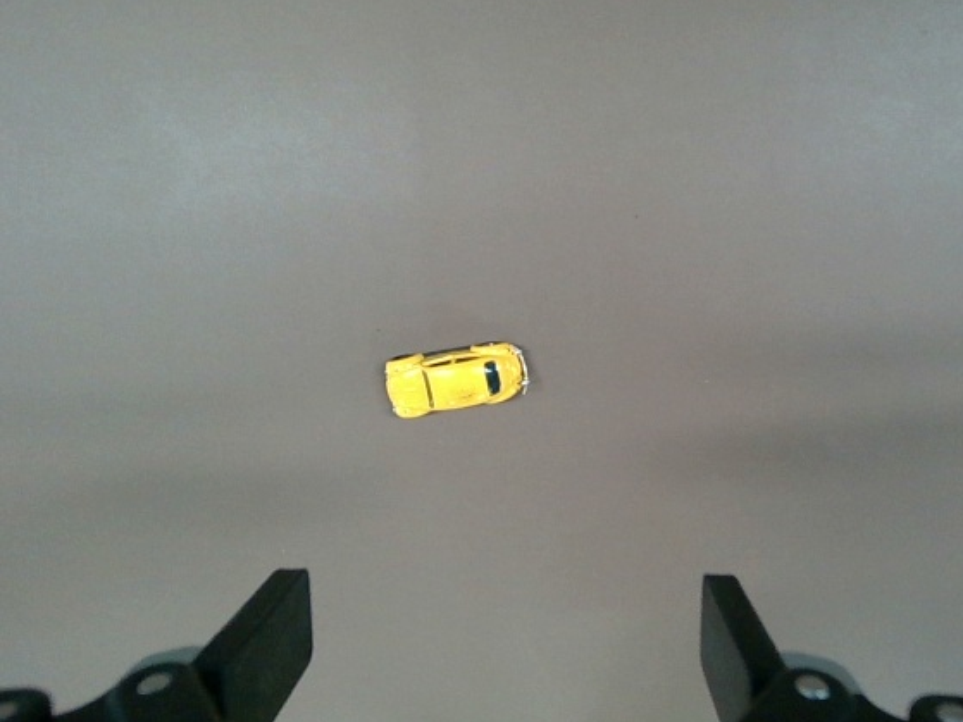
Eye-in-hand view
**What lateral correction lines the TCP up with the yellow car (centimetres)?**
4 cm to the left

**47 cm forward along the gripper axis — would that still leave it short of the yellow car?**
no

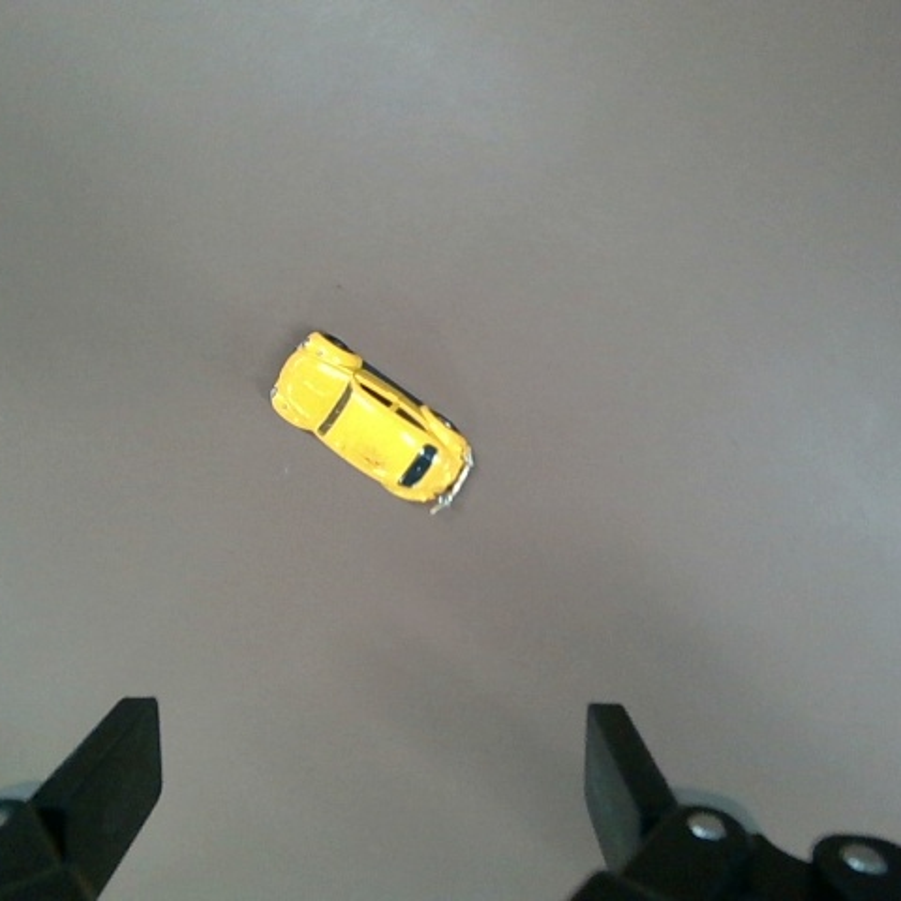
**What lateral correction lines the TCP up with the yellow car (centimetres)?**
4 cm to the left

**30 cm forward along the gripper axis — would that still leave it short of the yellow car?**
no

